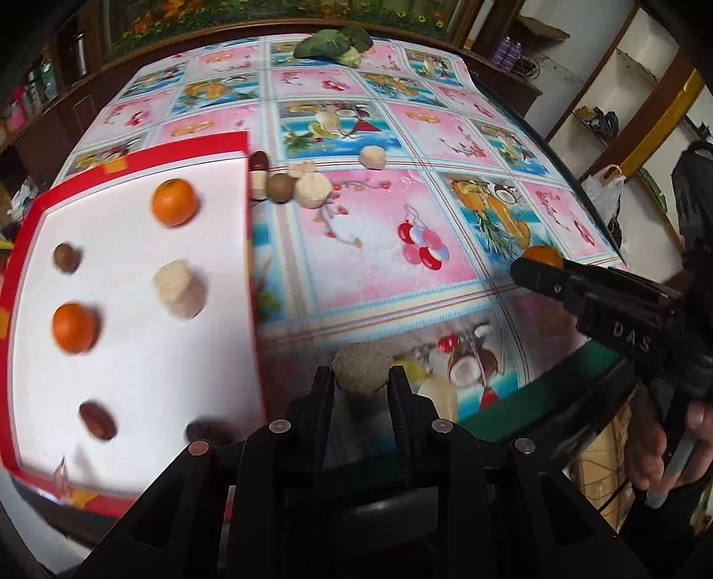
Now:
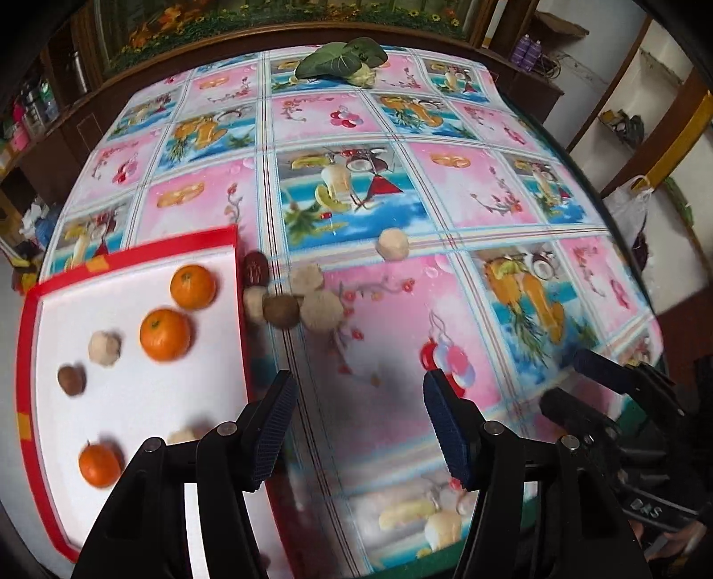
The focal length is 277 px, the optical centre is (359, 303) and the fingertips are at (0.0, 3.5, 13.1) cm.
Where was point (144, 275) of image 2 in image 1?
[156, 174]
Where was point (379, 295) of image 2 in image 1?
[361, 188]
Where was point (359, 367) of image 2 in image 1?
[344, 233]
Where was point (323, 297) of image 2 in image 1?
[316, 177]
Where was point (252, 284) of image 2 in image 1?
[257, 169]
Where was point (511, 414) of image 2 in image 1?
[488, 292]
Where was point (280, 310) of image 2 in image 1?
[280, 184]
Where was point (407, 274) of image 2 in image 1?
[385, 178]
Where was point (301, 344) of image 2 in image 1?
[293, 214]
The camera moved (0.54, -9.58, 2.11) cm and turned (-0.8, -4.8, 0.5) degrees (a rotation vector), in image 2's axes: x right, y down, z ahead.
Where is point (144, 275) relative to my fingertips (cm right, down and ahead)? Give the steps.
Match in image 1: (156, 174)
Lens distortion: too large to triangulate
Depth by eye ≈ 17.8 cm
Right of the camera ≈ -17.9 cm
Down from the camera ≈ -2.3 cm
From the fingertips = (right, down, depth) - fingertips = (-17.9, -2.3, 17.8) - (0.0, 3.5, 13.1) = (-17.9, -5.8, 4.7) cm
Between the fingers? no
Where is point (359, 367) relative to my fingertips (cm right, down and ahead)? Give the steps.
Match in image 1: (344, 233)
Lens distortion: small
Corrected for the turn = (344, 233) rotated by (0.8, 4.8, -0.5) degrees = (367, 229)
Parallax in y = 229 - 367 = -138 px
Pixels from centre = 229 - 303 = -74 px
Depth = (focal length · move down - pixels from centre · move ahead) / parallax = (277 · (-9.58) - (-74) · 2.11) / (-138) = (-2653.66 - (-156.14)) / (-138) = -2497.52 / (-138) = 18.1 cm
Right of the camera = (x - centre x) · depth / focal length = (359 - 359) · 18.1 / 277 = 0.0 cm
Down from the camera = (y - centre y) · depth / focal length = (367 - 303) · 18.1 / 277 = 4.2 cm
From the fingertips = (right, down, depth) - fingertips = (0.0, 4.2, 18.1) - (0.0, 3.5, 13.1) = (0.0, 0.7, 5.0) cm
Between the fingers? no
